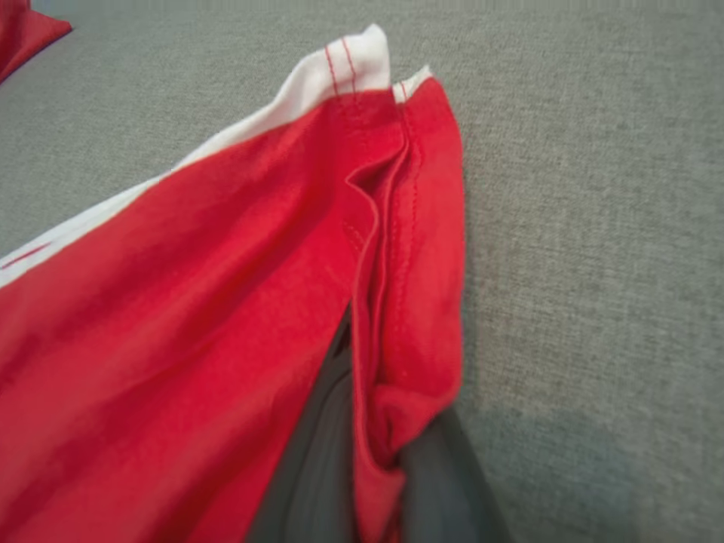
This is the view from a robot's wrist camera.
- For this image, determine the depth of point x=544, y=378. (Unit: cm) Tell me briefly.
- 9.0 centimeters or so.
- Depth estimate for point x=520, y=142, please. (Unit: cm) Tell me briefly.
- Maybe 11.8 centimeters.
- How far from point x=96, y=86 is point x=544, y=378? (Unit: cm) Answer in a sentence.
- It comes to 26.8 centimeters.
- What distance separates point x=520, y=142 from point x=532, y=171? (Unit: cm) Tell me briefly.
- Best guess: 1.2 centimeters.
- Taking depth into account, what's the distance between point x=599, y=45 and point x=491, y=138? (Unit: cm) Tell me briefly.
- Close to 5.7 centimeters.
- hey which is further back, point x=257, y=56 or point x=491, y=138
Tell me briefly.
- Farther: point x=257, y=56
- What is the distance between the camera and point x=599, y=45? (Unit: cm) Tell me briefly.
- Depth: 12.9 centimeters.
